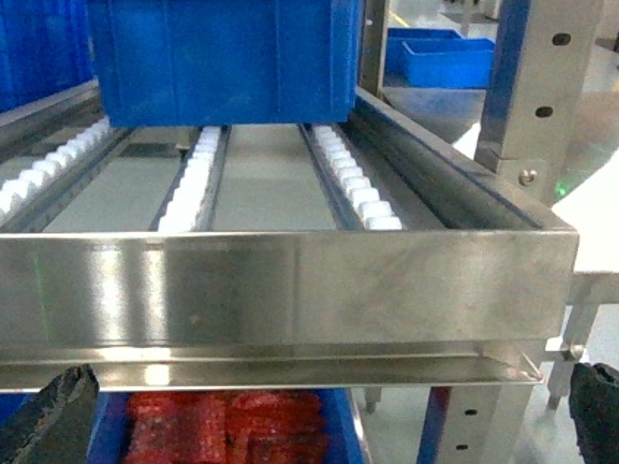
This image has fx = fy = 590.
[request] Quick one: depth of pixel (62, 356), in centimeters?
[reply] 33.6 centimetres
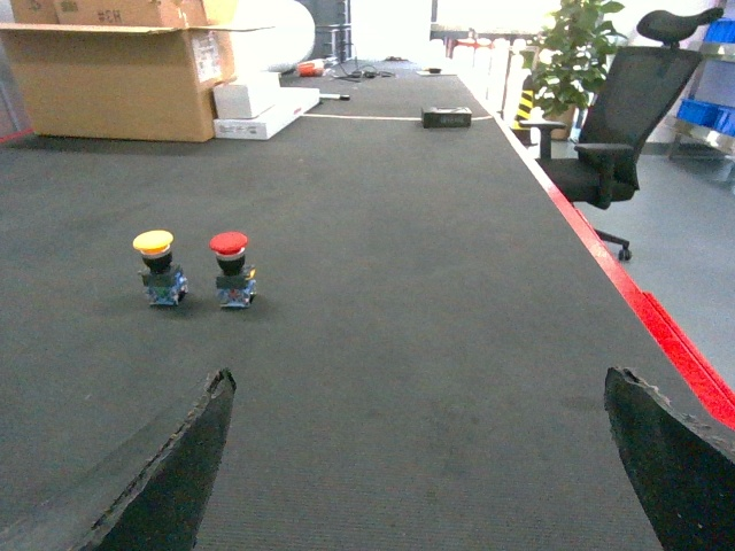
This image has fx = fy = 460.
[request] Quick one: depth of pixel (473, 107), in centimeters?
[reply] 155.5 centimetres
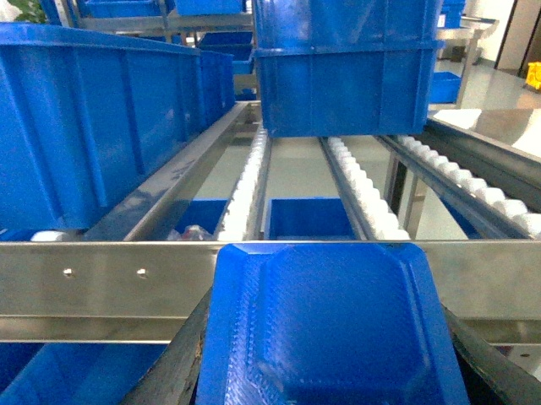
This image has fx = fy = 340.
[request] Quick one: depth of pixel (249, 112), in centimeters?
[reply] 104.7 centimetres
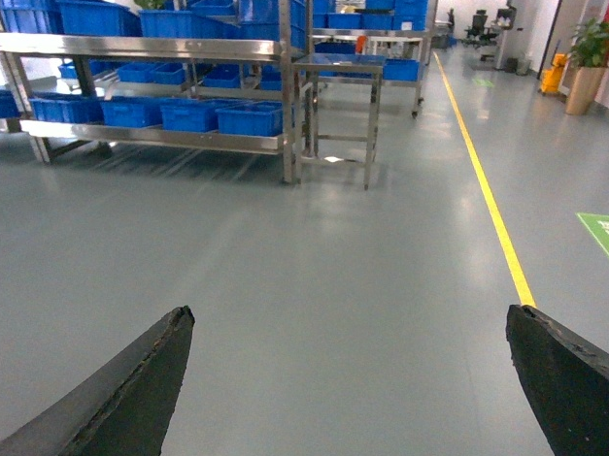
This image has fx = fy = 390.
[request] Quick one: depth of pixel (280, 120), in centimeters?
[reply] 256.3 centimetres
